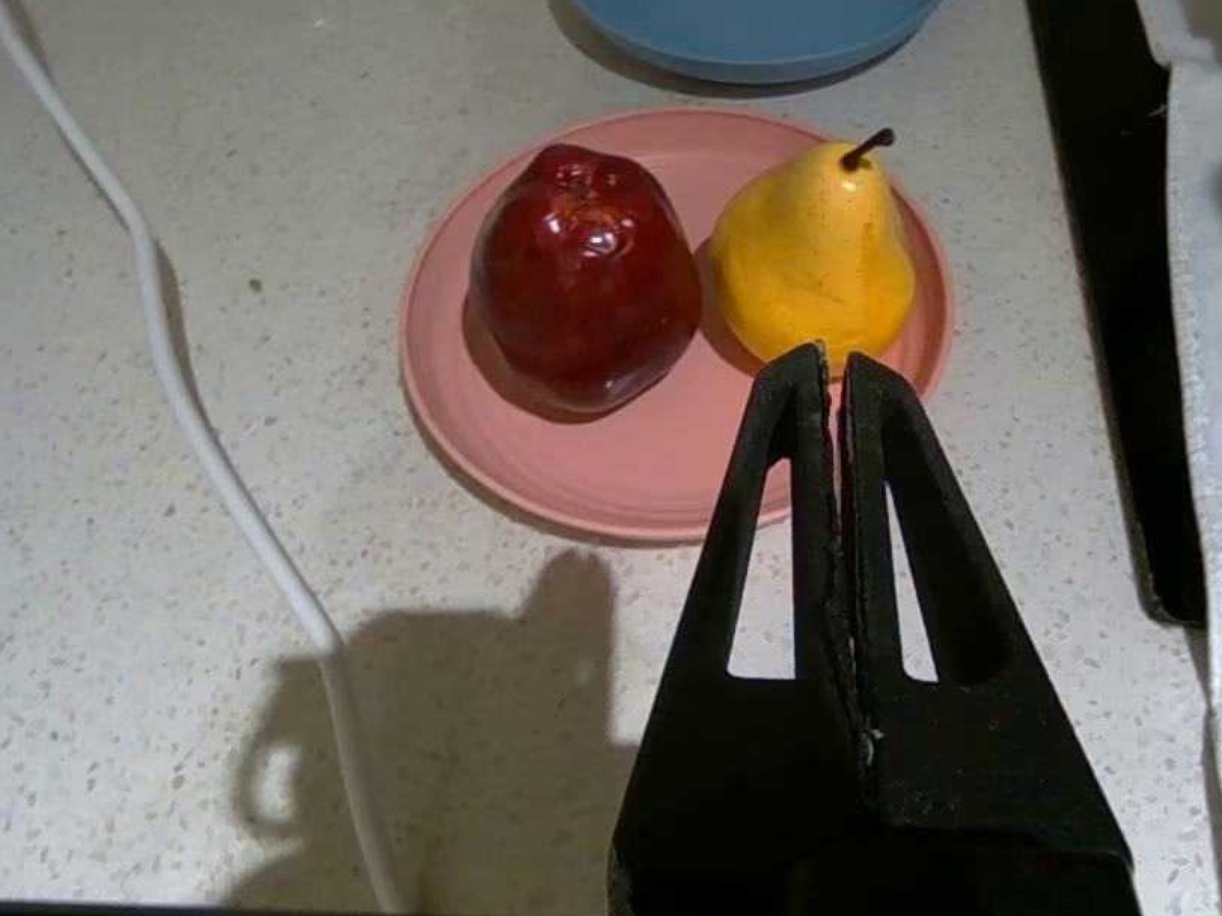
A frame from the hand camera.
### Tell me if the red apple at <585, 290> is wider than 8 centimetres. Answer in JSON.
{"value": false}

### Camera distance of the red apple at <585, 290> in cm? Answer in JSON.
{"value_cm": 26.4}

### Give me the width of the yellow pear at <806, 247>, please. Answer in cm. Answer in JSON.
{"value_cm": 5.8}

